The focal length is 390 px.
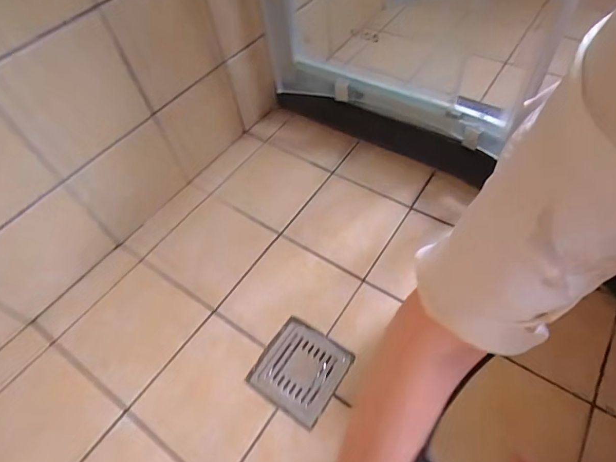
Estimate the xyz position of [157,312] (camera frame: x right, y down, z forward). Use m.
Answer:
(-0.203, 0.110, 0.551)

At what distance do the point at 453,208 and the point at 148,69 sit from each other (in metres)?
0.477

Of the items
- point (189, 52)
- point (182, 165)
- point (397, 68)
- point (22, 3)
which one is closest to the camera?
point (22, 3)

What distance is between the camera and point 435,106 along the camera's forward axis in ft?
1.899

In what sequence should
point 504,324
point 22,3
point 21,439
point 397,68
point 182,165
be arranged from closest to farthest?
point 504,324 < point 22,3 < point 21,439 < point 182,165 < point 397,68

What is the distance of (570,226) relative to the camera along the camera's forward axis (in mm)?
194

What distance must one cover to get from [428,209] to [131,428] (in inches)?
19.19

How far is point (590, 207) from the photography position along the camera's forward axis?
18.6 cm

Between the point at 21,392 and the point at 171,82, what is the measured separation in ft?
1.455

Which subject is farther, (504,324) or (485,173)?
(485,173)

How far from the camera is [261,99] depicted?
28.92 inches

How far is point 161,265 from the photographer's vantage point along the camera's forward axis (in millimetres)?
593

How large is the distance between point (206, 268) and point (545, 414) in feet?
1.514

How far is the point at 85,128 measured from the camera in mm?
501

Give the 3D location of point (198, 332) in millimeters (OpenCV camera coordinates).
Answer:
(-143, 133, 531)

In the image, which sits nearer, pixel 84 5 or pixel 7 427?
pixel 84 5

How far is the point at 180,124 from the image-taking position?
608mm

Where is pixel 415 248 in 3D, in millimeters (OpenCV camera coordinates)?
(158, 25, 572)

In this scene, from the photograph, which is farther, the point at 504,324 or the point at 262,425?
the point at 262,425

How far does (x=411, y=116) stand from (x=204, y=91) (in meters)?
0.327

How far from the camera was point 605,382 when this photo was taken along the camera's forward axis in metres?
0.448

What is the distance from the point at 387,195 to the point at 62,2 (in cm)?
48.0

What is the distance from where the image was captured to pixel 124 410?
1.587 feet
